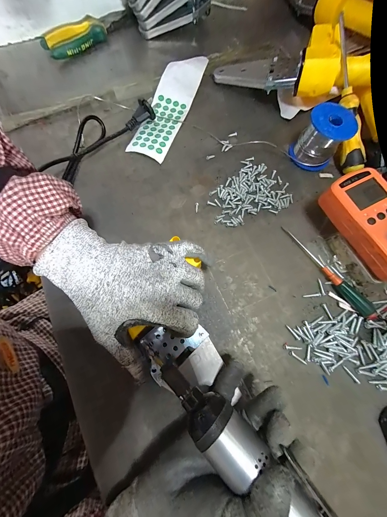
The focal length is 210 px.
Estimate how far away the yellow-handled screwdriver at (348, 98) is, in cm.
30.8
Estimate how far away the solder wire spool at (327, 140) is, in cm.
30.8
